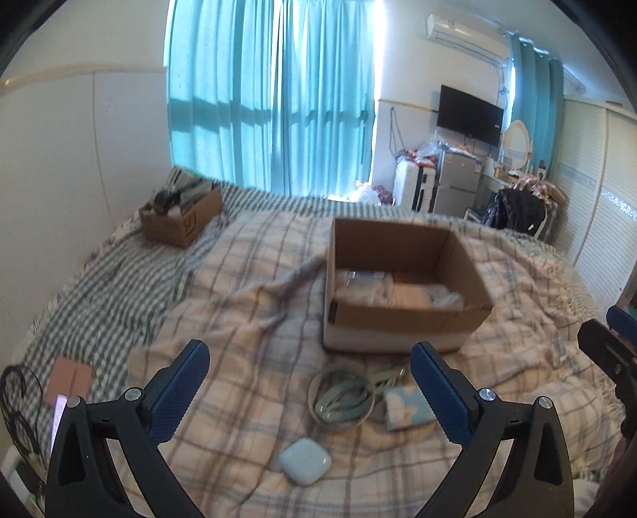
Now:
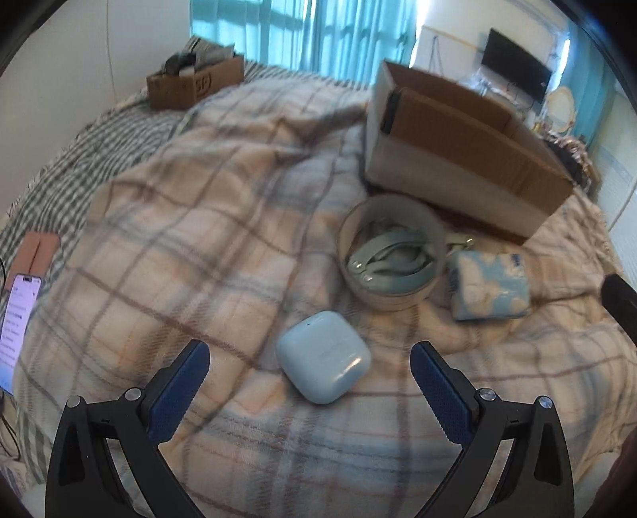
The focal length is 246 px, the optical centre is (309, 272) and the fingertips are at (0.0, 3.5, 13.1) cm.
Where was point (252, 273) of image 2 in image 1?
[259, 418]
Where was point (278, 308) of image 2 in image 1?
[276, 438]
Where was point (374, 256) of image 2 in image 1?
[331, 400]
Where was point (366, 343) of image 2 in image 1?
[328, 452]
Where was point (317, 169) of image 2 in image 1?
[291, 335]
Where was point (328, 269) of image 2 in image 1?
[302, 413]
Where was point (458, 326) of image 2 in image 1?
[390, 433]
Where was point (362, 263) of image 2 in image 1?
[324, 406]
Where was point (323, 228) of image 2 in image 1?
[298, 386]
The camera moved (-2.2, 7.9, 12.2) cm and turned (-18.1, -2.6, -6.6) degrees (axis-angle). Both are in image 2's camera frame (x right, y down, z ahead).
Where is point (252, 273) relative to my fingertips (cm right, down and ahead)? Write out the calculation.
Match in image 1: (259, 418)
Lens distortion: too large to triangulate
Estimated depth ≈ 17.0 cm
Right of the camera = (x - centre x) · depth / focal length = (252 - 309) · 17.0 / 246 = -3.9 cm
Down from the camera = (y - centre y) · depth / focal length = (273 - 272) · 17.0 / 246 = 0.1 cm
From the fingertips = (right, down, depth) - fingertips = (-3.9, 0.1, 17.0) - (0.0, 3.5, 13.1) = (-3.9, -3.4, 3.9) cm
Between the fingers? no
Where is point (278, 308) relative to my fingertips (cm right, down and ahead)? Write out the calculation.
Match in image 1: (276, 438)
Lens distortion: too large to triangulate
Estimated depth ≈ 15.9 cm
Right of the camera = (x - centre x) · depth / focal length = (278 - 309) · 15.9 / 246 = -2.0 cm
Down from the camera = (y - centre y) · depth / focal length = (308 - 272) · 15.9 / 246 = 2.3 cm
From the fingertips = (right, down, depth) - fingertips = (-2.0, 2.3, 15.9) - (0.0, 3.5, 13.1) = (-2.0, -1.2, 2.8) cm
Between the fingers? no
